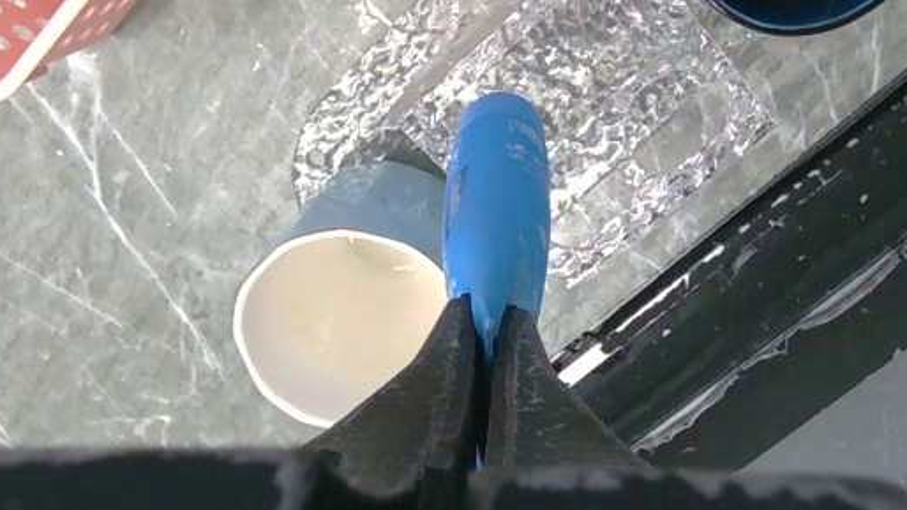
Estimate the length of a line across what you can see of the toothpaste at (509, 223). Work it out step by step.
Real span ≈ 2.5 cm
Edges: (445, 223), (549, 223)
Apparent span = 549 - 445 = 104 px
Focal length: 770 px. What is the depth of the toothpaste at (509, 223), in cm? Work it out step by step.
Distance = focal length * real span / apparent span = 770 * 2.5 / 104 = 18.5 cm
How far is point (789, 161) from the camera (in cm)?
36.5
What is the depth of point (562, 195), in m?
0.369
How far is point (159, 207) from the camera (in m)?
0.368
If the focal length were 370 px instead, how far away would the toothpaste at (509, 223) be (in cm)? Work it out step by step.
Distance = focal length * real span / apparent span = 370 * 2.5 / 104 = 8.9 cm
